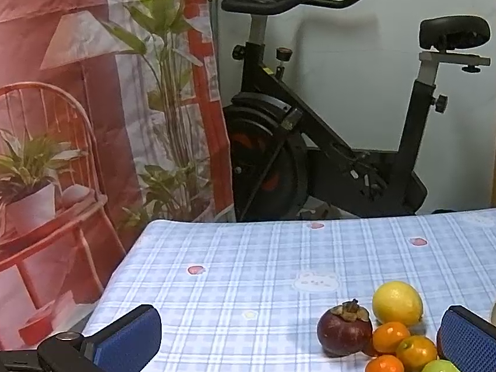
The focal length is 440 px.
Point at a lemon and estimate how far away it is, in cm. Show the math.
Position in the image: (396, 300)
Edges: (372, 300), (422, 305)
Size in the image = sqrt((422 - 372)**2 + (305 - 300)**2) = 50 px
Physical size ~ 6.0 cm
Distance from the camera = focal length * physical size / size in the image = 440 * 6.0 / 50 = 52.8 cm
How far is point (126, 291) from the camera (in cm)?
62.1
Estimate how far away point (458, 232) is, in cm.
70.2
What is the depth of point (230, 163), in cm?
149.5
